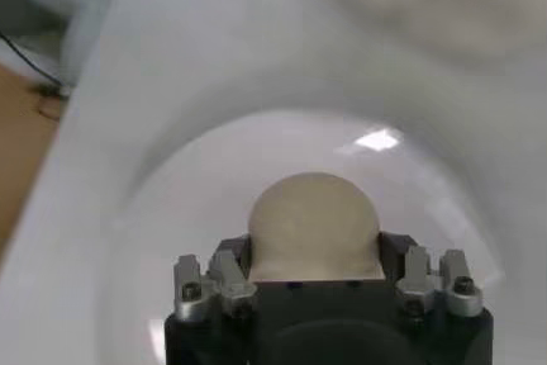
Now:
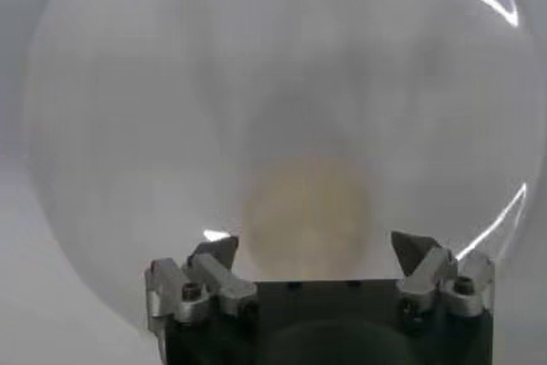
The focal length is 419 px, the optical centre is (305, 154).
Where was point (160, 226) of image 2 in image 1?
hidden
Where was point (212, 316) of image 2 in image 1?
on the gripper
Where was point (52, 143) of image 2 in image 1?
[115, 273]
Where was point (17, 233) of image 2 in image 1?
[59, 325]
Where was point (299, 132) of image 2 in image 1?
hidden
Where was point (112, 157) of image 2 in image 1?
[155, 296]
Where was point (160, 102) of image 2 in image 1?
[207, 266]
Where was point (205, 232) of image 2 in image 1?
out of view
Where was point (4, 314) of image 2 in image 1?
out of view
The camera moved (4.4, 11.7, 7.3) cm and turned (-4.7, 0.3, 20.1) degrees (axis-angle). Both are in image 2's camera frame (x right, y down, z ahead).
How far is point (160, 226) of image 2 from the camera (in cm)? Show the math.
Same point in image 1: hidden, so can't triangulate
Depth by eye ≈ 26.9 cm
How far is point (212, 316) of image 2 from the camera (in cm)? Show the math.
Same point in image 1: it moves with the camera, so can't triangulate
Depth by eye ≈ 14.4 cm
